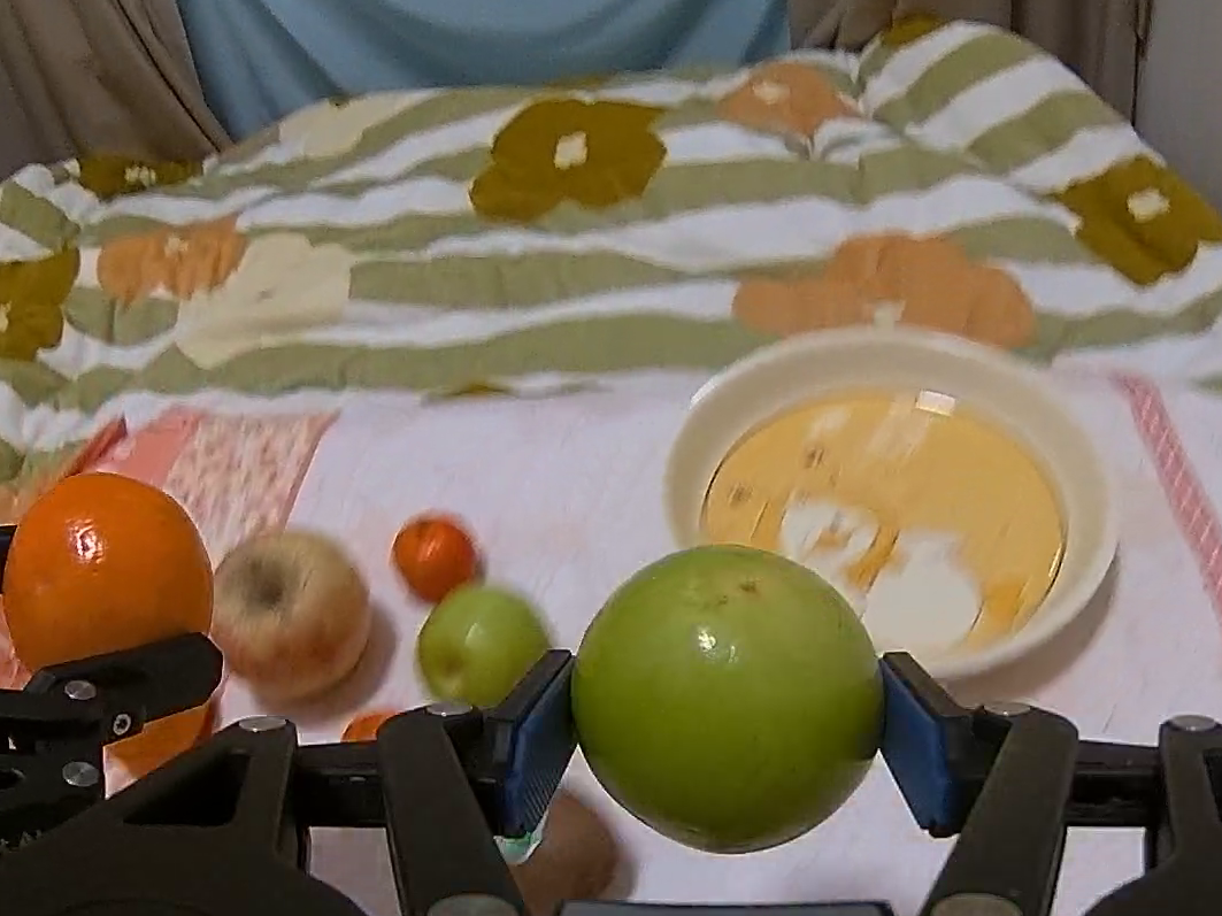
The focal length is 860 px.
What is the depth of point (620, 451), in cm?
42.9
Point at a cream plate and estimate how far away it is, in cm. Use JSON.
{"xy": [922, 467], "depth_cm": 39.6}
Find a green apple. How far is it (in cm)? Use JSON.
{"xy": [723, 679], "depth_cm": 11.6}
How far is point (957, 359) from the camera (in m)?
0.416
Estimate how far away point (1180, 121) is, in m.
1.204
